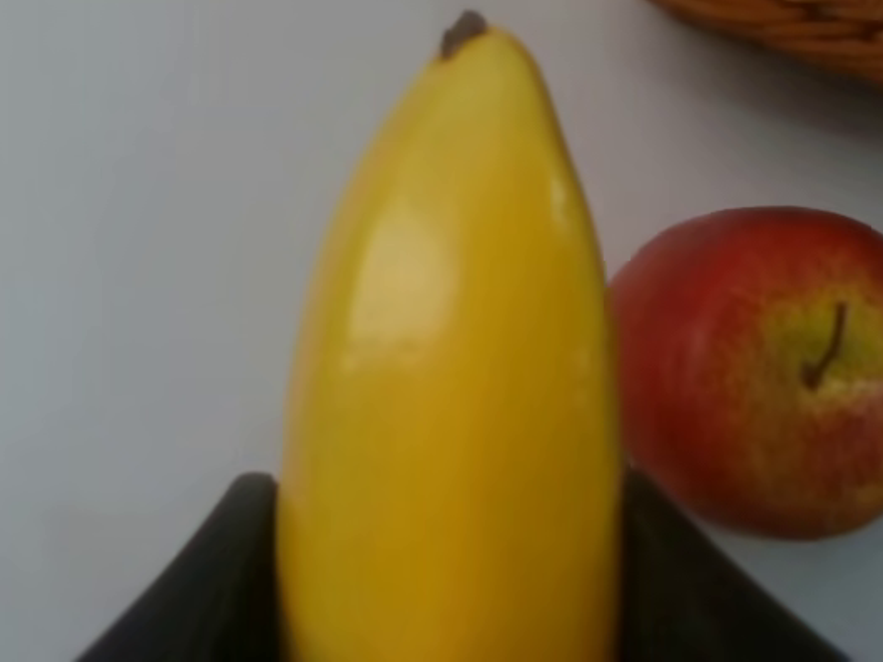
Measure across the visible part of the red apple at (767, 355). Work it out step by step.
True size: about 7.2 cm
Edge pixels: (767, 208), (767, 534)
Apparent size = 534 - 208 = 326 px
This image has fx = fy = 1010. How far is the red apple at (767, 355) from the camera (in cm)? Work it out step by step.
Depth = focal length * true size / apparent size = 1010 * 7.2 / 326 = 22.3 cm
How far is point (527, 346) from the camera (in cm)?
8.2
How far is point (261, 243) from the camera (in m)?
0.257
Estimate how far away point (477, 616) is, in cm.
8.0
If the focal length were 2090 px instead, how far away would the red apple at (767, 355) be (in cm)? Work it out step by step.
Depth = focal length * true size / apparent size = 2090 * 7.2 / 326 = 46.2 cm
